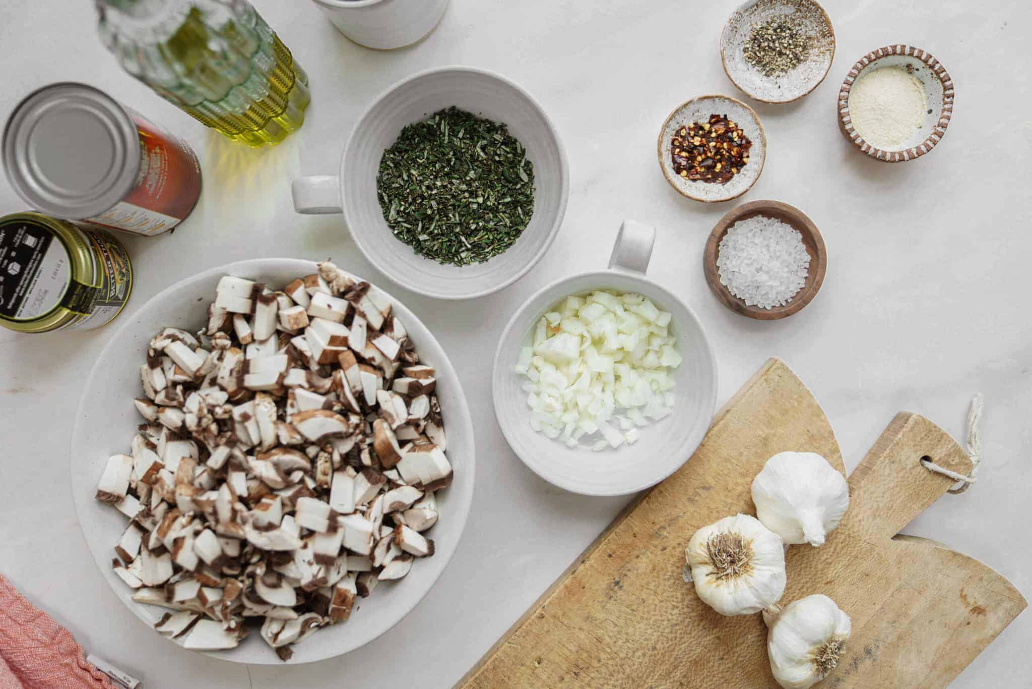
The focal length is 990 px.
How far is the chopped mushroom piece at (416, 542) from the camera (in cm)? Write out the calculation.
Opposite edges: (394, 531), (433, 553)
True size ≈ 2.3 cm
Size in pixels = √((433 - 394)² + (553 - 531)²) = 45 px
Depth = focal length · true size / size in pixels = 990 · 2.3 / 45 = 50.6 cm
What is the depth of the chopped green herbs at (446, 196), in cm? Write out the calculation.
Opposite edges: (453, 106), (453, 266)
True size ≈ 9.3 cm
Size in pixels = 266 - 106 = 160 px
Depth = focal length · true size / size in pixels = 990 · 9.3 / 160 = 57.5 cm
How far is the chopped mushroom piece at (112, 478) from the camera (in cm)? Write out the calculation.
Opposite edges: (122, 454), (108, 503)
True size ≈ 2.7 cm
Size in pixels = √((122 - 108)² + (503 - 454)²) = 51 px
Depth = focal length · true size / size in pixels = 990 · 2.7 / 51 = 52.4 cm
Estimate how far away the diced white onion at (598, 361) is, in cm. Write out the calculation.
Opposite edges: (514, 367), (678, 367)
True size ≈ 9.6 cm
Size in pixels = 678 - 514 = 164 px
Depth = focal length · true size / size in pixels = 990 · 9.6 / 164 = 58.0 cm
